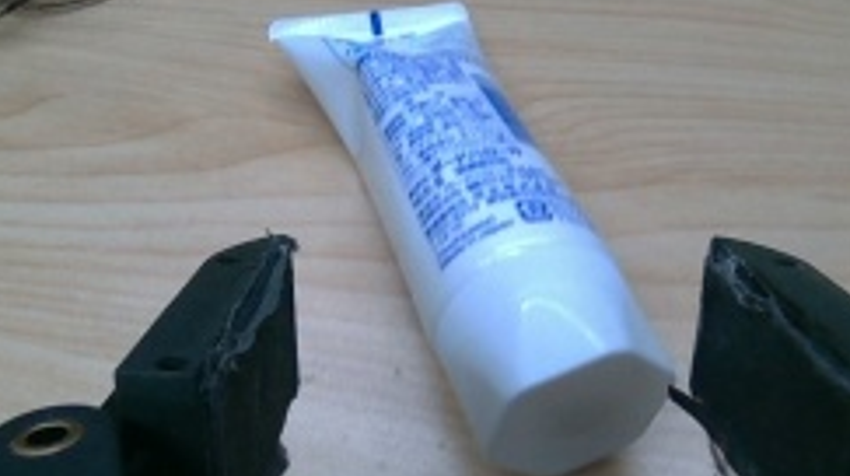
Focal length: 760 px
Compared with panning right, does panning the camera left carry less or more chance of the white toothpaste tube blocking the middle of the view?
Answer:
less
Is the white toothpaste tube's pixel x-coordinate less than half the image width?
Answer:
no
